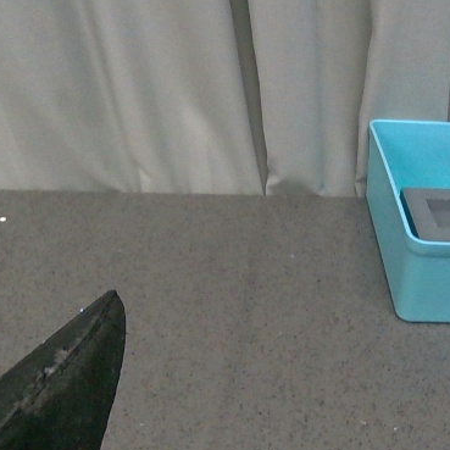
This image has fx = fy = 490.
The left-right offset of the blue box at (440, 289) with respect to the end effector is 13.3cm to the right.
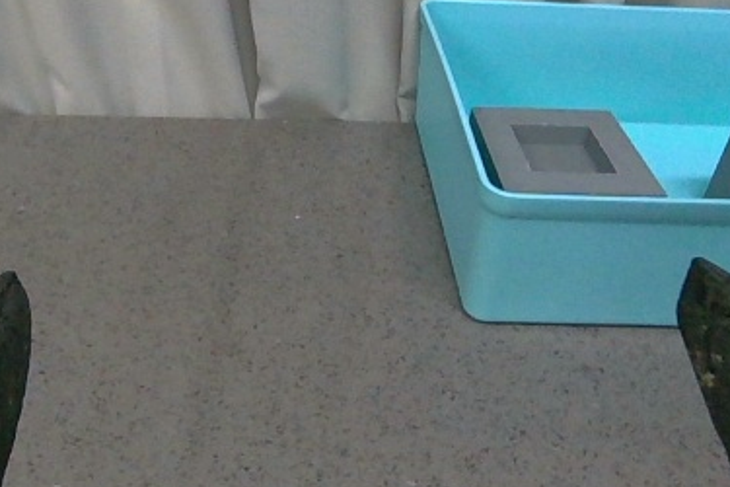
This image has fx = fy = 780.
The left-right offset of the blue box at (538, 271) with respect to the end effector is 13.5cm to the right.
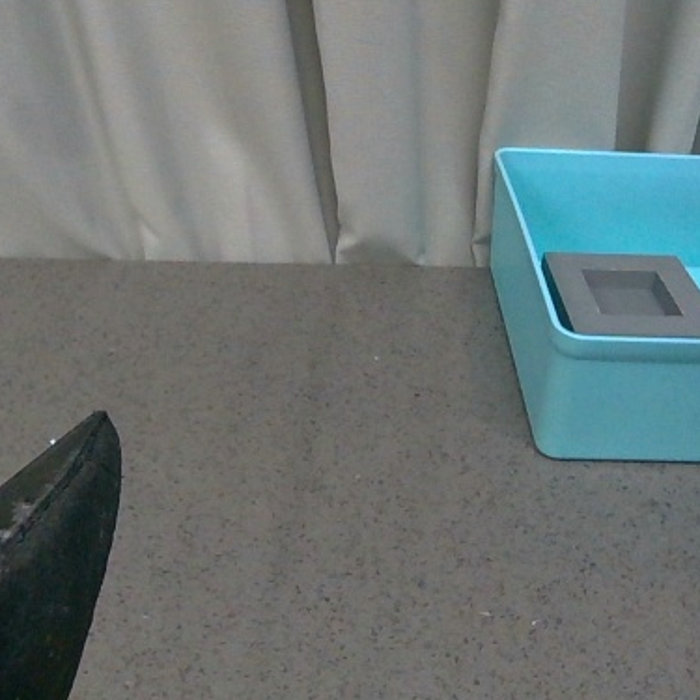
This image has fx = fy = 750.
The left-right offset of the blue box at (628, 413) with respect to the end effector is 14.7cm to the right.
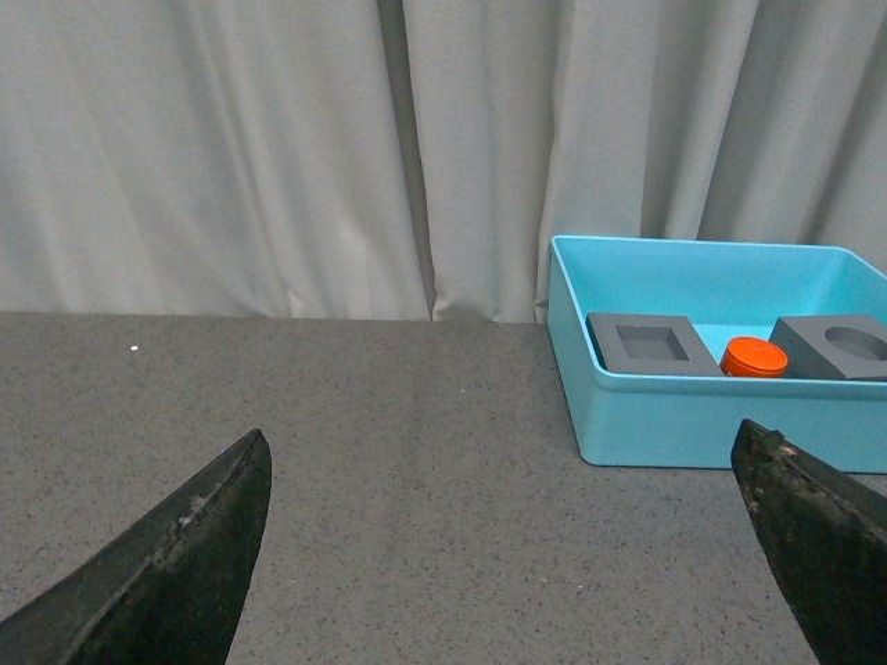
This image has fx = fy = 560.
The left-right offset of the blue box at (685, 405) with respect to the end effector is 16.8cm to the right.
